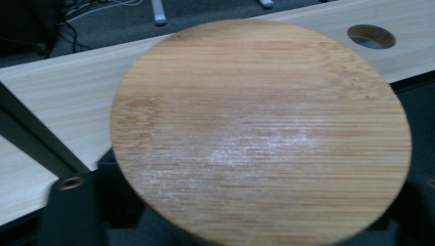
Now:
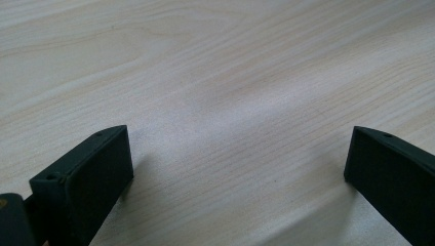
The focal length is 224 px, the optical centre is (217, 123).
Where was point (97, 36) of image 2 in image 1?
out of view
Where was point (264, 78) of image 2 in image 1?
out of view
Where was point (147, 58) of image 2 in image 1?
out of view
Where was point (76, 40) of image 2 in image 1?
out of view
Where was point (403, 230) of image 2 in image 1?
on the gripper
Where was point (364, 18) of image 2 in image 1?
out of view
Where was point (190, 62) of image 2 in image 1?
out of view
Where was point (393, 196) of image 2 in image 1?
on the gripper
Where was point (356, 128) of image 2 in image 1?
on the gripper
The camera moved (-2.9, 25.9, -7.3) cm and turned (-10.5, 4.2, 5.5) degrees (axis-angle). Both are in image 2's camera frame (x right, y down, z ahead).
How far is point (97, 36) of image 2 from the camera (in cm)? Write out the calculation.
In image 1: out of view, so can't triangulate
Depth by eye ~ 13.6 cm
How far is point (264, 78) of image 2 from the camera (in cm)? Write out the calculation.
In image 1: out of view, so can't triangulate
Depth by eye ~ 12.2 cm
